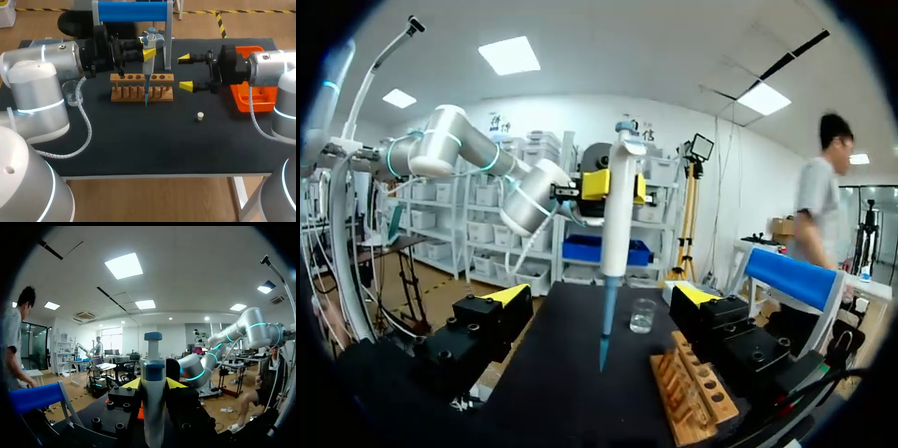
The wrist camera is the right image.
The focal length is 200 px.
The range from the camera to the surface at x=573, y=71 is 73.1 inches.
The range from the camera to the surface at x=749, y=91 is 57.5 inches.
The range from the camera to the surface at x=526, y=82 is 79.8 inches.
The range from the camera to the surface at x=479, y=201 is 76.7 inches.
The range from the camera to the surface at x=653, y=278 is 93.0 inches.
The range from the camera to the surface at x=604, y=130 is 93.8 inches.
